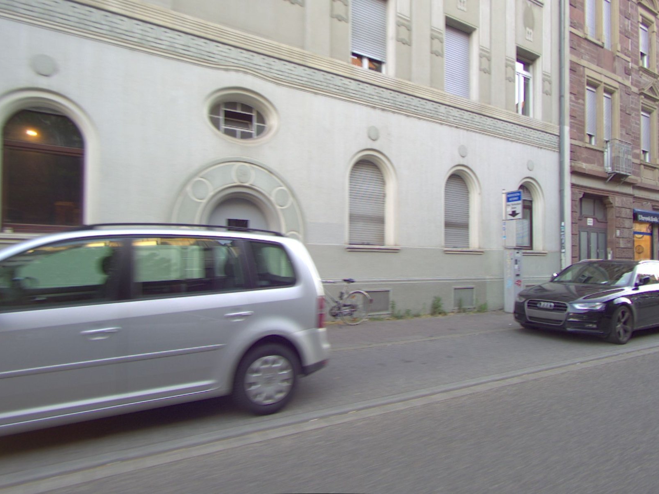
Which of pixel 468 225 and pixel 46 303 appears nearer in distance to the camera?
pixel 46 303

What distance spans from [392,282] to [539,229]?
6.15m

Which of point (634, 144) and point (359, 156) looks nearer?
point (359, 156)

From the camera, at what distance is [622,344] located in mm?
6644

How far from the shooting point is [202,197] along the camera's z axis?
24.0 feet

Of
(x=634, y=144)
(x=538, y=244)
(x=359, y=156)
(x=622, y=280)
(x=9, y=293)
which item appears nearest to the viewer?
(x=9, y=293)

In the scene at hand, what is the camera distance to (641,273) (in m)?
8.03

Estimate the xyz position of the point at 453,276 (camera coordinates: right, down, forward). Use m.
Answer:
(3.19, 0.73, 10.50)

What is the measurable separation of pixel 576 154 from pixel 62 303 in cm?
1500

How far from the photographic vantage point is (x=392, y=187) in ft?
31.6

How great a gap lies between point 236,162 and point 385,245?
3.81 metres

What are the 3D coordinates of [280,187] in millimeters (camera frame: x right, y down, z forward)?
(-984, -1145, 8079)

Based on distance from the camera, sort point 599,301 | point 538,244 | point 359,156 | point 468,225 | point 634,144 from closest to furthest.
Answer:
point 599,301
point 359,156
point 468,225
point 538,244
point 634,144

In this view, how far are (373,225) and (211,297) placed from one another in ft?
21.8

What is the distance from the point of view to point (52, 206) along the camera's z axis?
36.8 feet

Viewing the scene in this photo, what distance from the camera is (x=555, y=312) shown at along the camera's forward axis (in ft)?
22.9

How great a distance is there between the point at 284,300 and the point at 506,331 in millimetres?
5434

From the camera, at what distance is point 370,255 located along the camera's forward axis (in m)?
9.16

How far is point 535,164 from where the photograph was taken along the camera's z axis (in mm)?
12493

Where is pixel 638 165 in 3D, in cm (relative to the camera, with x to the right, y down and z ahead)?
(1196, -305, 1590)

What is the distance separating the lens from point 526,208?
42.2 ft

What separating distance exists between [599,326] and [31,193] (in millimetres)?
12459

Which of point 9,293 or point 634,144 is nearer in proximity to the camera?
point 9,293
